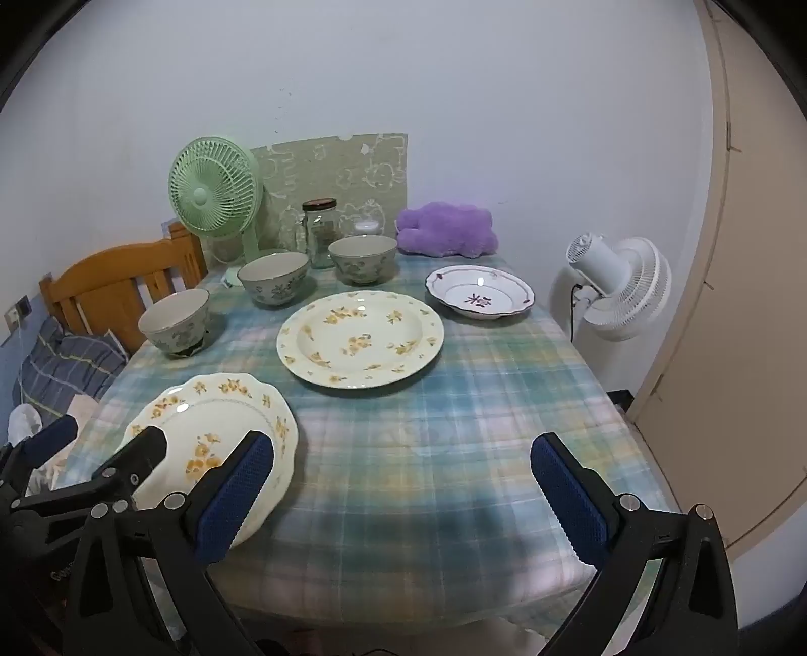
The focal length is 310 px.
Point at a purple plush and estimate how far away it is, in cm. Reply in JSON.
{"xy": [438, 228], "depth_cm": 63.4}
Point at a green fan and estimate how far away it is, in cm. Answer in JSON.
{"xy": [214, 178], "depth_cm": 41.0}
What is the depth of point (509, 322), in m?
0.447
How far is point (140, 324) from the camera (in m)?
0.337
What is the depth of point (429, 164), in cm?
62.5
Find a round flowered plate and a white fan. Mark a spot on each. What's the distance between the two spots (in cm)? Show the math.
Round flowered plate: at (354, 340), depth ≈ 40.6 cm
White fan: at (626, 294), depth ≈ 57.3 cm
Offset across the image ≈ 59.1 cm
Depth offset = 57.3 − 40.6 = 16.7 cm
Distance = √(offset across the image² + depth offset²) = √(59.1² + 16.7²) = 61.4 cm
